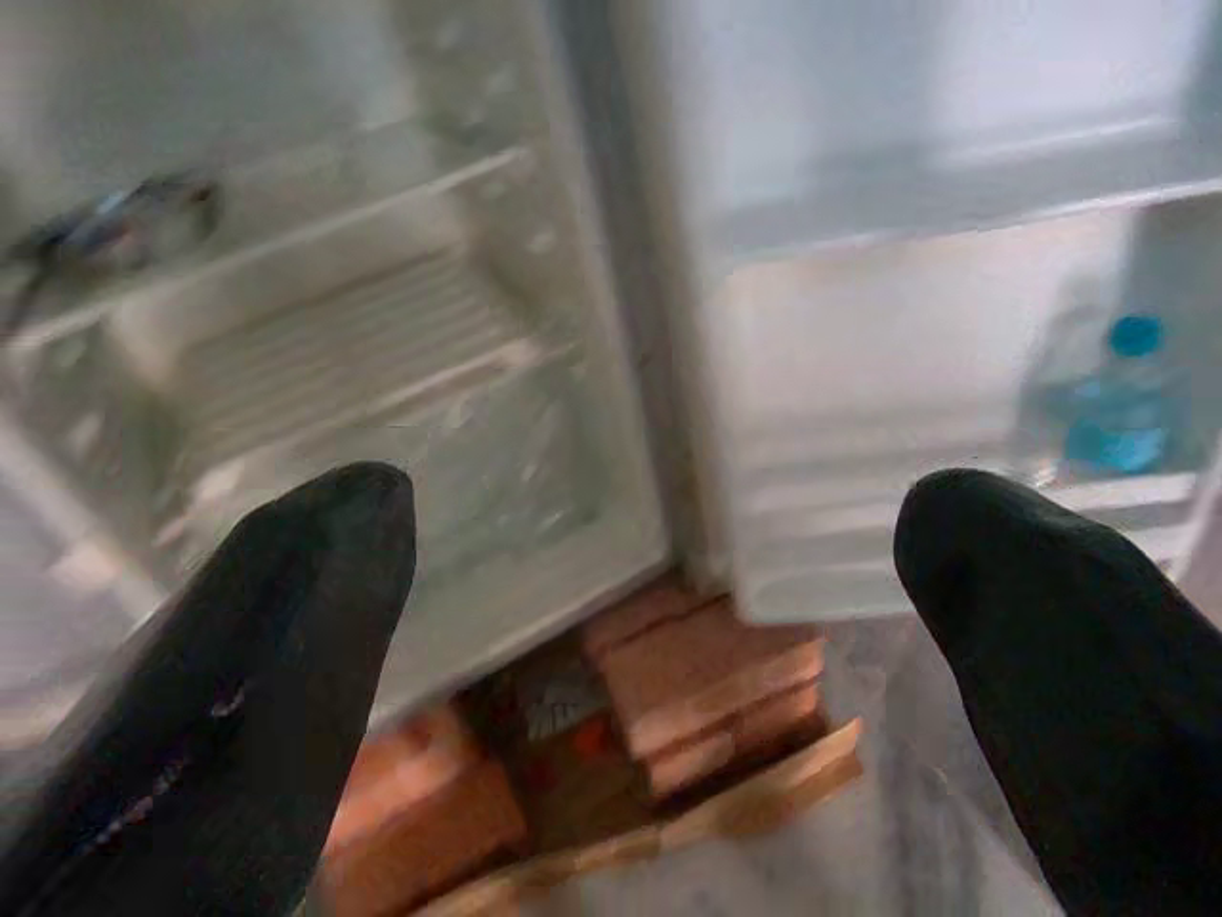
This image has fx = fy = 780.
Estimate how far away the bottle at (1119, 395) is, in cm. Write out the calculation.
Actual span ≈ 10.6 cm
Edge pixels: (1119, 319), (1119, 472)
Span in the image = 472 - 319 = 153 px
Depth = focal length × actual span / span in the image = 780 × 10.6 / 153 = 54.0 cm
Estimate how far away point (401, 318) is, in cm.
72.2
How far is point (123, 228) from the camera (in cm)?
50.4
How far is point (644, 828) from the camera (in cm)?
79.1
